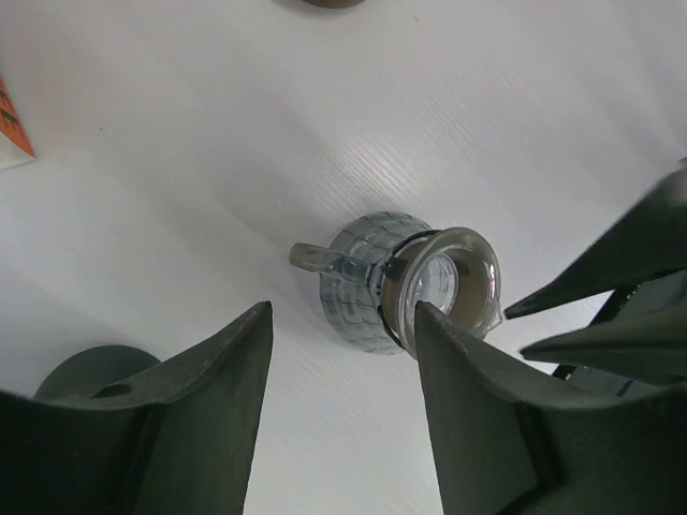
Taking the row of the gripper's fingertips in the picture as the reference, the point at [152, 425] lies below it.
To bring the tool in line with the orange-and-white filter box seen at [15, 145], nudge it left.
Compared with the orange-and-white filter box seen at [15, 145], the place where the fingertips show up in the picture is lower.
